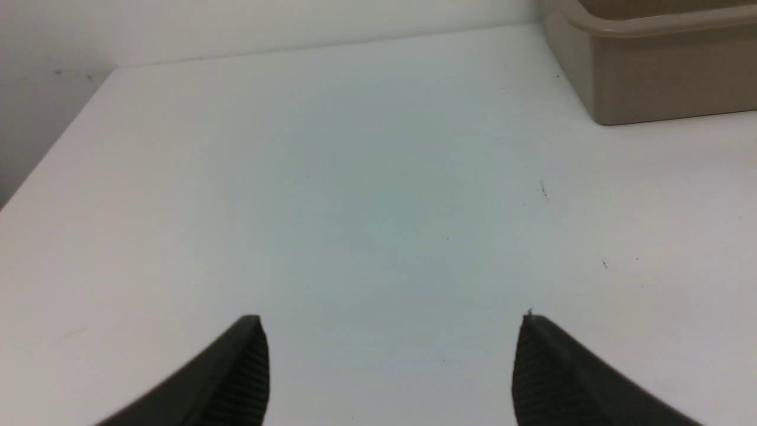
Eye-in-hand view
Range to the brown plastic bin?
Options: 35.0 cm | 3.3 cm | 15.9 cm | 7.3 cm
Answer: 35.0 cm
